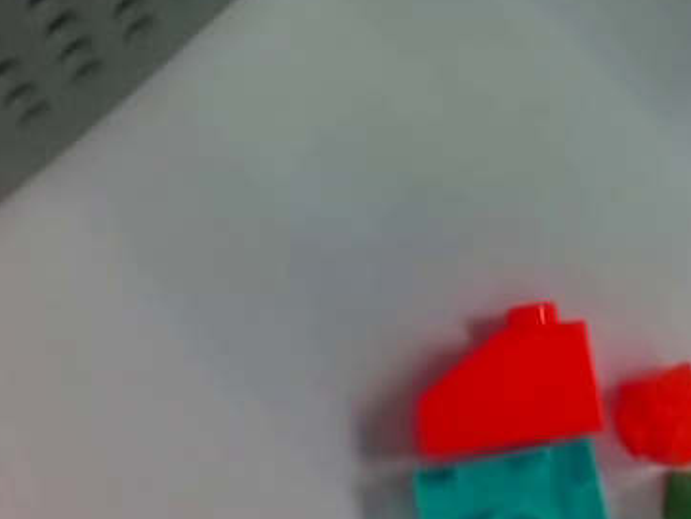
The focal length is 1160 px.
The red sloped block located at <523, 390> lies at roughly 20.1 centimetres from the camera.
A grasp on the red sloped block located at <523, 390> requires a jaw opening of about 1.9 centimetres.
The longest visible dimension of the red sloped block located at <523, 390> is 3.0 centimetres.
